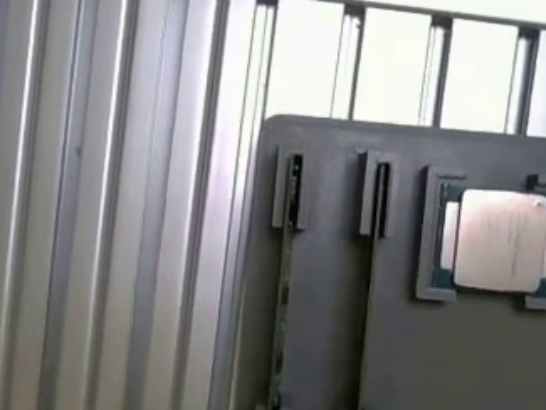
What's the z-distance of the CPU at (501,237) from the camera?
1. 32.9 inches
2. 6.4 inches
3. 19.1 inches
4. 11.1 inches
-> 4. 11.1 inches
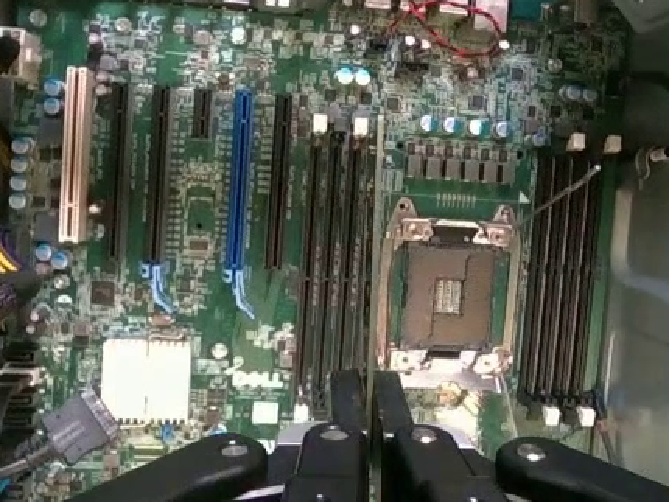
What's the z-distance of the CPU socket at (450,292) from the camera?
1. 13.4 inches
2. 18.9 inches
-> 1. 13.4 inches
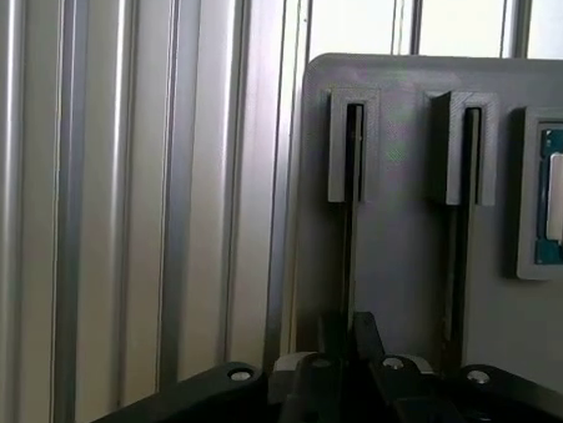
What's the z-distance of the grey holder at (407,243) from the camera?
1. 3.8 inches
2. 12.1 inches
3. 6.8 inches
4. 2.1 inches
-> 3. 6.8 inches
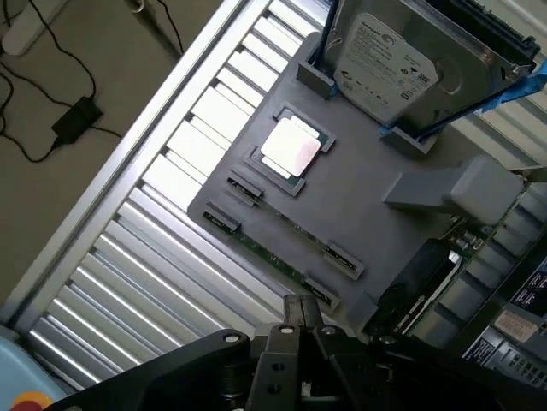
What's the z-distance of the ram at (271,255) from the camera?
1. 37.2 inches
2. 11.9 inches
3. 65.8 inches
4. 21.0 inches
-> 2. 11.9 inches
